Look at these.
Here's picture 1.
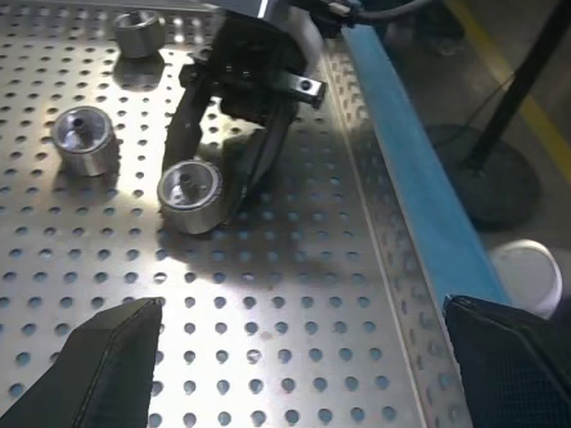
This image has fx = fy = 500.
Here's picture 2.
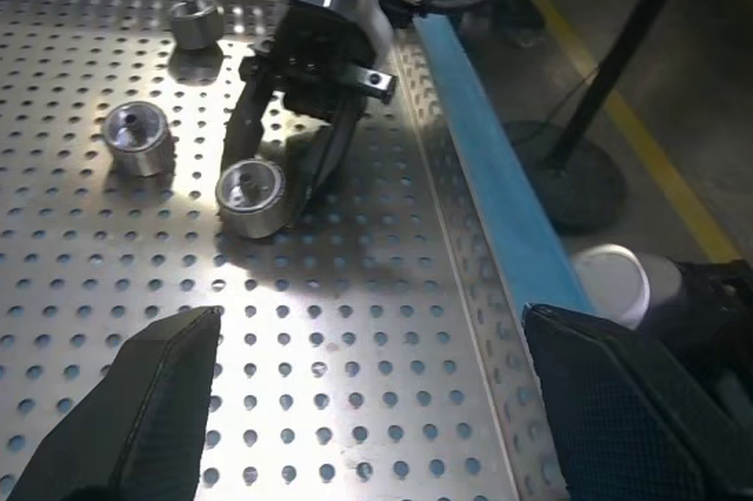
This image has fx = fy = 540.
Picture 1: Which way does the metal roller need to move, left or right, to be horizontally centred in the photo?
Right.
